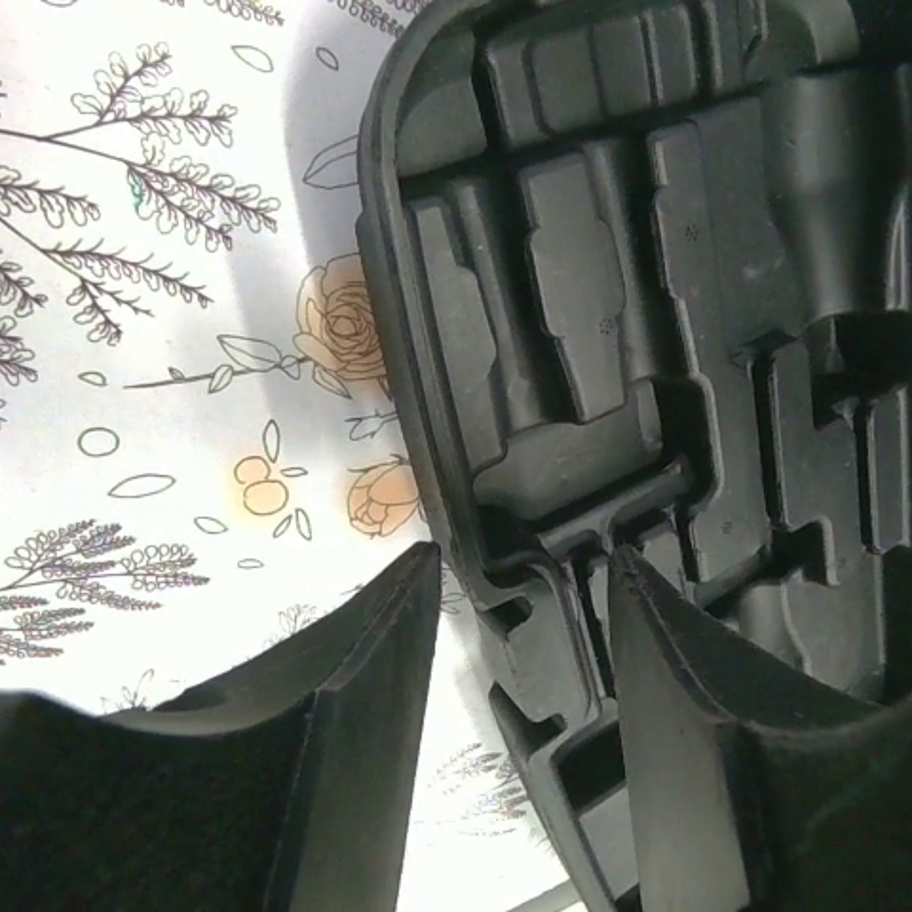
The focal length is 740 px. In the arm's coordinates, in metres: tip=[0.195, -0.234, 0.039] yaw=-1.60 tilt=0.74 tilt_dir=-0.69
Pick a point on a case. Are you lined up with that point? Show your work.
Case: pixel (696, 251)
Spot straight below the gripper: (519, 558)
Offset right in the picture ≈ 0.045 m
Offset up in the picture ≈ 0.058 m
Picture right, in the arm's axes = (cos(yaw), sin(yaw)) = (cos(-1.60), sin(-1.60)) = (-0.029, -1.000)
Picture up, in the arm's axes = (-sin(yaw), cos(yaw)) = (1.000, -0.029)
Move = offset right · picture right + offset up · picture up = 0.045 · (-0.029, -1.000) + 0.058 · (1.000, -0.029) = (0.057, -0.047) m
New position = tip + move = (0.195, -0.234) + (0.057, -0.047) = (0.252, -0.281) m
Distance to move = √(0.057² + (-0.047)²) = 0.074 m
Lined up (within 0.02 m)? 0.074 ≥ 0.02, so no
